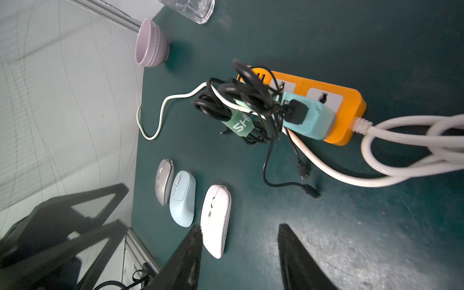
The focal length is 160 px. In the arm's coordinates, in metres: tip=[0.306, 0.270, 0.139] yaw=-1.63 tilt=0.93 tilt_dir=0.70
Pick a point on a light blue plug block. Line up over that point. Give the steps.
Light blue plug block: at (315, 128)
Spot straight below the gripper: (314, 202)
Gap right in the image ≈ 0.029 m
Gap up in the image ≈ 0.065 m
Image right, in the arm's axes = (cos(yaw), sin(yaw)) = (cos(-1.63), sin(-1.63)) = (-0.059, -0.998)
Image up, in the arm's axes = (-sin(yaw), cos(yaw)) = (0.998, -0.059)
Move = gap right × image right + gap up × image up = 0.029 × (-0.059, -0.998) + 0.065 × (0.998, -0.059) = (0.063, -0.033) m
New position = tip + move = (0.306, 0.270) + (0.063, -0.033) = (0.369, 0.237) m
Distance to move = √(0.063² + (-0.033)²) = 0.071 m
Lined up before moving (within 0.02 m)? 0.071 ≥ 0.02, so no
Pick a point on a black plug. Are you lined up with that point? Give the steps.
Black plug: at (310, 189)
Spot straight below the gripper: (314, 202)
Gap right in the image ≈ -0.001 m
Gap up in the image ≈ 0.014 m
Image right, in the arm's axes = (cos(yaw), sin(yaw)) = (cos(-1.63), sin(-1.63)) = (-0.059, -0.998)
Image up, in the arm's axes = (-sin(yaw), cos(yaw)) = (0.998, -0.059)
Move = gap right × image right + gap up × image up = -0.001 × (-0.059, -0.998) + 0.014 × (0.998, -0.059) = (0.014, 0.000) m
New position = tip + move = (0.306, 0.270) + (0.014, 0.000) = (0.320, 0.270) m
Distance to move = √(0.014² + 0.000²) = 0.014 m
Lined up (within 0.02 m)? 0.014 < 0.02, so yes
